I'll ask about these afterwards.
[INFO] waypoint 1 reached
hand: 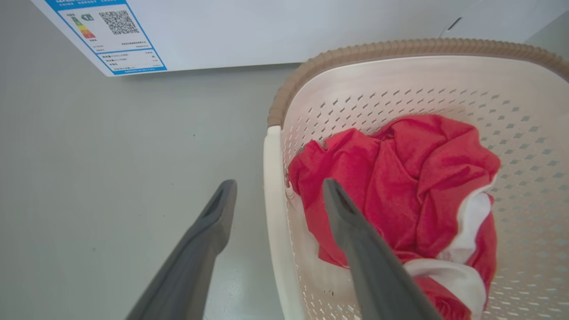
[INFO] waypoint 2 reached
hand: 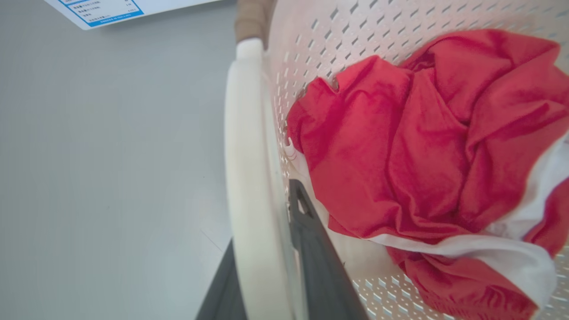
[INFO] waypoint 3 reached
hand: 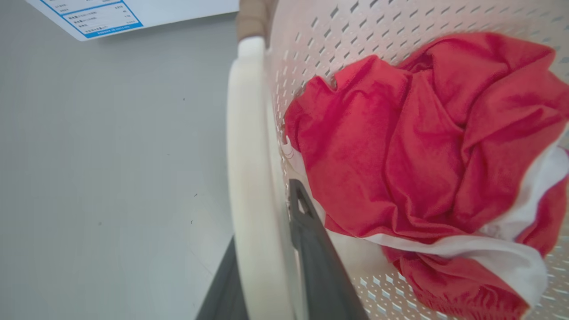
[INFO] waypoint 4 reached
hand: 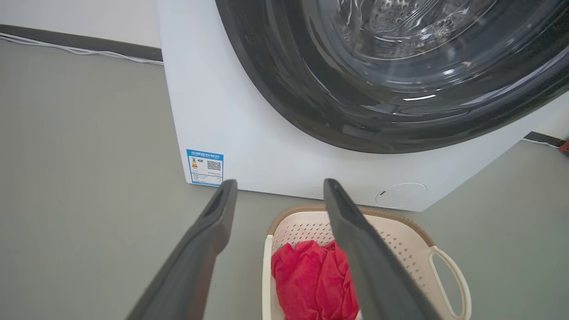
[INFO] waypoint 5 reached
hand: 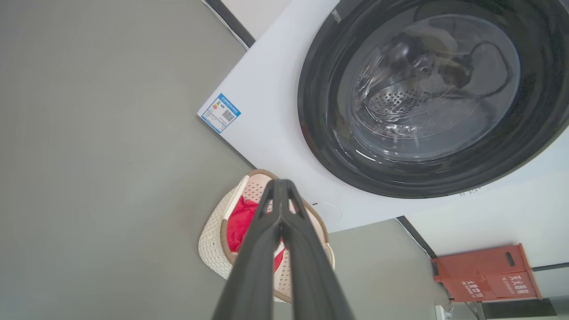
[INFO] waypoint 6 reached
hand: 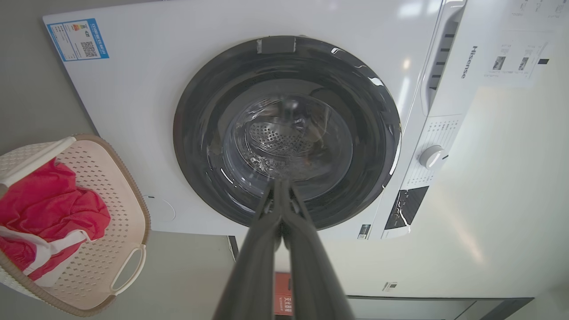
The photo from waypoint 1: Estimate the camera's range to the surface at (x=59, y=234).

Approximately 25.6 centimetres.

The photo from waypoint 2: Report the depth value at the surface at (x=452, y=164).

Approximately 15.6 centimetres.

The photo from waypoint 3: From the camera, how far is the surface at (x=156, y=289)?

Approximately 21.5 centimetres.

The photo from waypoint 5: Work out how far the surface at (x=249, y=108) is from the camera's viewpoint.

Approximately 58.3 centimetres.

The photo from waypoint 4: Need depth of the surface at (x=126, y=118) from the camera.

Approximately 66.8 centimetres.

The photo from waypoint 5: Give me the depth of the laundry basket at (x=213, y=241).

Approximately 42.7 centimetres.

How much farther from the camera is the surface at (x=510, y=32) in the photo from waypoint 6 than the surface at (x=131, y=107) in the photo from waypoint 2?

18.4 centimetres.

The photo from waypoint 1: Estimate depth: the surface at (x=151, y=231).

Approximately 26.6 centimetres.

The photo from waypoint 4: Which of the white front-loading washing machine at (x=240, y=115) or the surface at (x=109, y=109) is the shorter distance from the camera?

The white front-loading washing machine at (x=240, y=115).

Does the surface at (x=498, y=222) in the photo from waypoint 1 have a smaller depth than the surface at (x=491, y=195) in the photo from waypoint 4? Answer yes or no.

Yes.

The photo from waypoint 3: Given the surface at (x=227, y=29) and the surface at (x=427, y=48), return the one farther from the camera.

The surface at (x=227, y=29).

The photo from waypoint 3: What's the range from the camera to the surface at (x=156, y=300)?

Approximately 21.5 centimetres.

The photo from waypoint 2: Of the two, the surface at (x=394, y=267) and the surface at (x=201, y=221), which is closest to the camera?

The surface at (x=394, y=267).

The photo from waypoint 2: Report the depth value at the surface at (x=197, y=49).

Approximately 22.7 centimetres.

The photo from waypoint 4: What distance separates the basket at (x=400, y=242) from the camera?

Approximately 41.9 centimetres.

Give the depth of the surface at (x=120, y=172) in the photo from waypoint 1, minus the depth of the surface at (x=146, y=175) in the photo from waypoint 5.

-21.9 centimetres.

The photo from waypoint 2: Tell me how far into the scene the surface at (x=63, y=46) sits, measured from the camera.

Approximately 21.8 centimetres.

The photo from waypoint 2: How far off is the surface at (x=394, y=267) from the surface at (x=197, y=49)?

Approximately 28.0 centimetres.

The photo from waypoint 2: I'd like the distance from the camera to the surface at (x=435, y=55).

Approximately 16.5 centimetres.

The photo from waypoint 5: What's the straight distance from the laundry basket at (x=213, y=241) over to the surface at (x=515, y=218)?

Approximately 155.9 centimetres.

